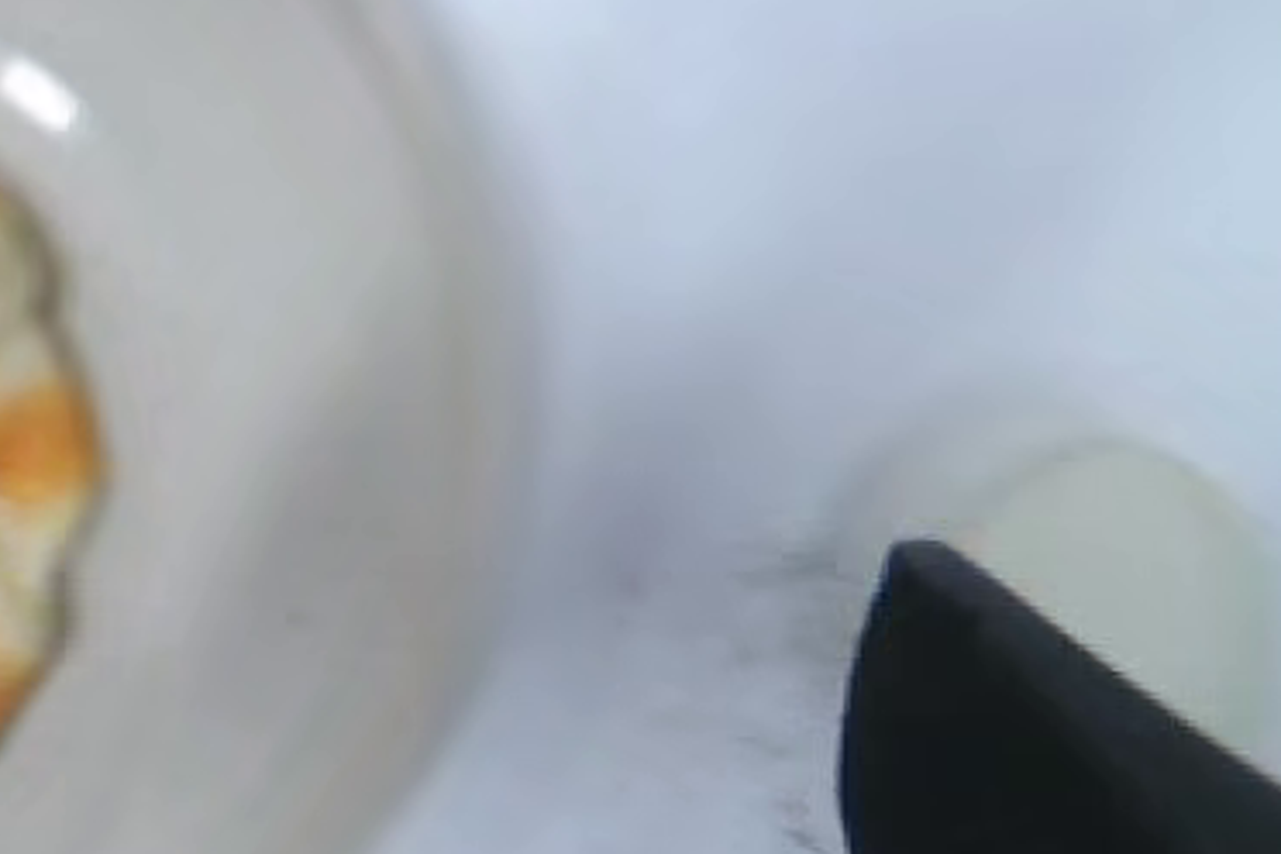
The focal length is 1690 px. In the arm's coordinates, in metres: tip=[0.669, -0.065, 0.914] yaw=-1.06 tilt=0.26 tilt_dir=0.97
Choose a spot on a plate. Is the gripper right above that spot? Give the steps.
Plate: pixel (366, 304)
Spot straight below the gripper: (467, 377)
Gap right in the image: about -0.013 m
Gap up in the image: about 0.010 m
Image right, in the arm's axes = (cos(yaw), sin(yaw)) = (cos(-1.06), sin(-1.06)) = (0.489, -0.872)
Image up, in the arm's axes = (-sin(yaw), cos(yaw)) = (0.872, 0.489)
Move = gap right * image right + gap up * image up = -0.013 * (0.489, -0.872) + 0.010 * (0.872, 0.489) = (0.002, 0.016) m
New position = tip + move = (0.669, -0.065) + (0.002, 0.016) = (0.671, -0.049) m
Distance to move = sqrt(0.002^2 + 0.016^2) = 0.016 m
Lined up (within 0.02 m)? 0.016 < 0.02, so yes
